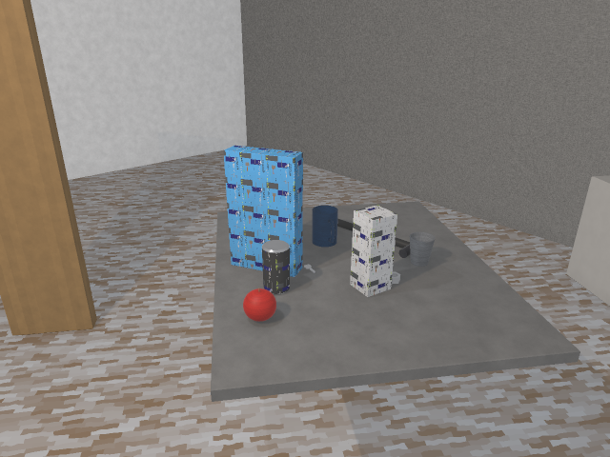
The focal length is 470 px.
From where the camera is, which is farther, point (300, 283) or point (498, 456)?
point (498, 456)

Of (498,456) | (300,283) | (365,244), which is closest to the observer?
(365,244)

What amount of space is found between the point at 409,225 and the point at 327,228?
0.330 meters

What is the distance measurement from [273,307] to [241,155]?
38.2cm

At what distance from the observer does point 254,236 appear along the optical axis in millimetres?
1227

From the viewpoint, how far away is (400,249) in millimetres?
1329

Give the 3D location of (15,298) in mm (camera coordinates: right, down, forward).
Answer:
(-1236, 299, 2006)

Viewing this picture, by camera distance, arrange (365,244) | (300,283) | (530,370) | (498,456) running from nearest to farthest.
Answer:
(365,244), (300,283), (498,456), (530,370)

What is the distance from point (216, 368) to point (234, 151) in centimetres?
52.1

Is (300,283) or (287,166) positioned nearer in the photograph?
(287,166)

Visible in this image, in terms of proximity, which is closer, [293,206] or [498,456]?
[293,206]

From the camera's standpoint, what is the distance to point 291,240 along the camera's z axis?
1.189 m

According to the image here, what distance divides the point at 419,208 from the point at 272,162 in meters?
0.756

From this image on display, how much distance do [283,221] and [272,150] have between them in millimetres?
177

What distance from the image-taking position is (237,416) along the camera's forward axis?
1660 millimetres

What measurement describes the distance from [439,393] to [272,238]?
3.308 feet

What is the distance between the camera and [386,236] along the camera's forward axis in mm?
1101

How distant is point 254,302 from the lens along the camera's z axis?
101.3 centimetres

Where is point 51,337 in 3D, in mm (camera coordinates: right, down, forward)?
(-1115, 481, 2069)

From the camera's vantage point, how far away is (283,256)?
3.644ft

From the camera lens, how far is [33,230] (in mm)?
1901

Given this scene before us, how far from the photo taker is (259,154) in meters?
1.129

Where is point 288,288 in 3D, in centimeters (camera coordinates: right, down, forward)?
(-4.1, 15.0, 116.0)
